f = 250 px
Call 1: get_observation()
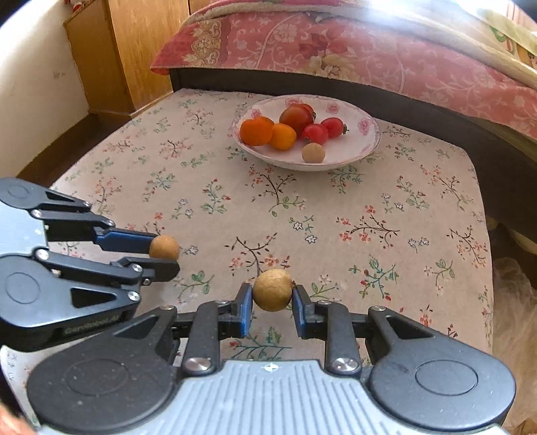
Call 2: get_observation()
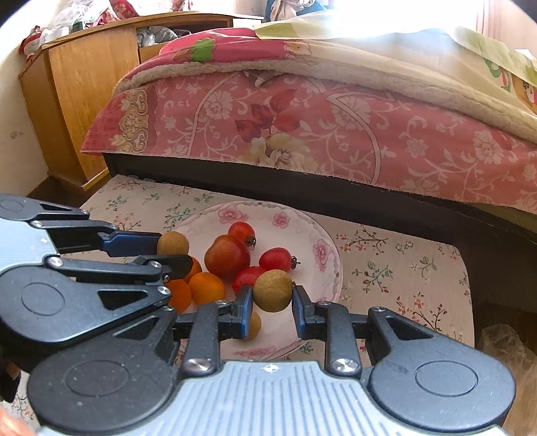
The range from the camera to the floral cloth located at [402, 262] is 9.8 inches.
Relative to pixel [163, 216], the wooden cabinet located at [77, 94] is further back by 7.3 inches.
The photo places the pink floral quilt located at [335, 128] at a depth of 9.9 inches.
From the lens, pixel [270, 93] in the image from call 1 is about 16.1 inches away.
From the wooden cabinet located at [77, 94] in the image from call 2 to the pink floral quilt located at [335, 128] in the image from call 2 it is 30.7 inches.
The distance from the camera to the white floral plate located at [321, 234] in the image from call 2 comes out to 9.6 inches.
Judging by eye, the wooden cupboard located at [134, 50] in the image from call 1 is 23.3 inches from the camera.
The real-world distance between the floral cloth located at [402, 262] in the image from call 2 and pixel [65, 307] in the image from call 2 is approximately 11.3 inches.
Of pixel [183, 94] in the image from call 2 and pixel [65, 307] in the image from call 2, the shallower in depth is pixel [65, 307] in the image from call 2.
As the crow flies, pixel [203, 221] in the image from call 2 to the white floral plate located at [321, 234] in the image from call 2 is 5.1 inches.
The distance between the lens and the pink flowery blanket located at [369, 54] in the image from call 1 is 11.3 inches.
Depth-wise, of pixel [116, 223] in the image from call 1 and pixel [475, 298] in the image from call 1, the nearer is pixel [475, 298] in the image from call 1.
